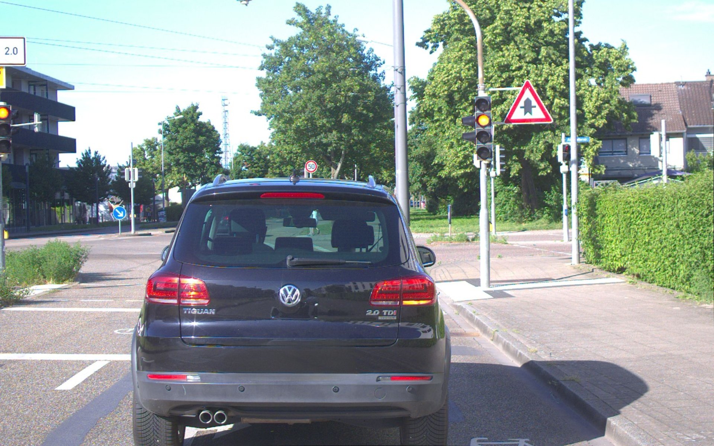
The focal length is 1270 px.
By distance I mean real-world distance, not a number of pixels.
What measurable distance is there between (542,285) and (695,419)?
44.9ft

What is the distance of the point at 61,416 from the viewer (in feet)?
29.7

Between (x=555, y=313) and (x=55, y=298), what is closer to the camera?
(x=555, y=313)

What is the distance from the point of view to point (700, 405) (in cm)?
890

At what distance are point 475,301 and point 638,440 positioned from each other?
12110 millimetres

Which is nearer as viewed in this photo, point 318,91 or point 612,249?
point 612,249

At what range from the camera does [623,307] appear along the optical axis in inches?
664

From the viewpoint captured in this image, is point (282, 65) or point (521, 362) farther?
point (282, 65)

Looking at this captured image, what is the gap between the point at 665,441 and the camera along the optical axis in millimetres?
7639

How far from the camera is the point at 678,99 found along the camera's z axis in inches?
3033

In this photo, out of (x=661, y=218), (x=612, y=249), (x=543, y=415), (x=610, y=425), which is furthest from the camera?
(x=612, y=249)

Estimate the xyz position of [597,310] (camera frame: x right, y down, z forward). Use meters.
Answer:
(3.13, 1.18, 16.46)

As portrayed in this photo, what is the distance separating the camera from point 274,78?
73.7 metres

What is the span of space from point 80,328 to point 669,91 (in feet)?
221

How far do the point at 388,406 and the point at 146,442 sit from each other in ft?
4.88

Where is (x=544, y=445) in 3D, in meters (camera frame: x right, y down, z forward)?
(1.20, 1.43, 8.07)

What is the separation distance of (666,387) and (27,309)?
427 inches

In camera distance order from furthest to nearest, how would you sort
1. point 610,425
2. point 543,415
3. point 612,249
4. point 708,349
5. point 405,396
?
point 612,249, point 708,349, point 543,415, point 610,425, point 405,396

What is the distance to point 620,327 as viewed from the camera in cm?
1422

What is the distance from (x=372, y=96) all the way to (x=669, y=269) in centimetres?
5031

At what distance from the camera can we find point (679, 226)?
18.5 metres

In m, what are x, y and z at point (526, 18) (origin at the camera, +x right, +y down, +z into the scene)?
(6.92, -8.03, 51.50)

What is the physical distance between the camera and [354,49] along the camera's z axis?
69574 millimetres
